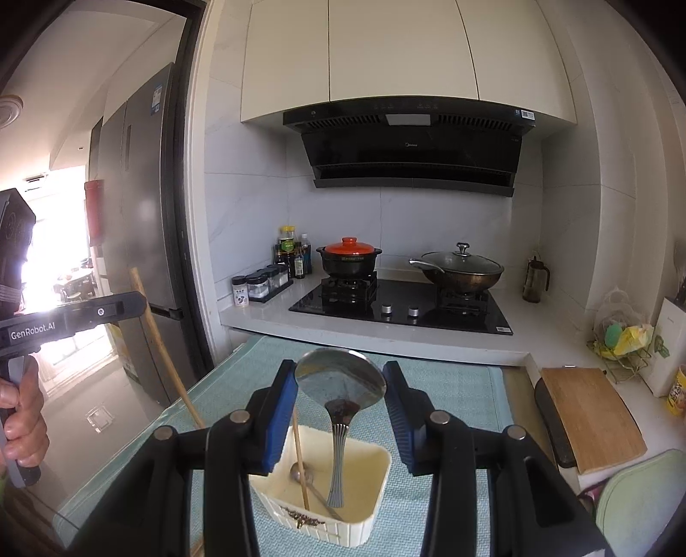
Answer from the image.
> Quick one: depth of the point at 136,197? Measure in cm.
82.7 cm.
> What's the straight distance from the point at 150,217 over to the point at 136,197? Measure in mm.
166 mm.
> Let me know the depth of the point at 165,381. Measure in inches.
47.0 in.
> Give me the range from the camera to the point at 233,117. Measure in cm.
78.6 cm.
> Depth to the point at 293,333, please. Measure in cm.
81.6 cm.
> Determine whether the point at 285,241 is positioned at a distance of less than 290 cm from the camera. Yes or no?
Yes.
